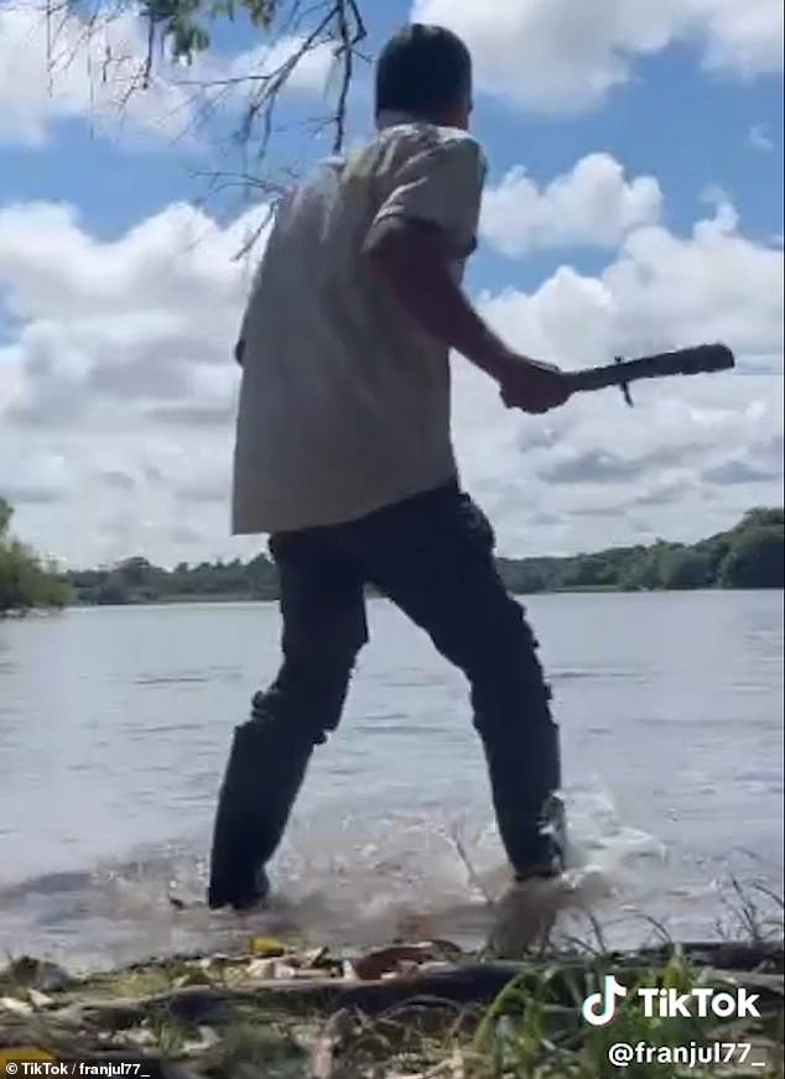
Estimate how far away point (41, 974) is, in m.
2.002
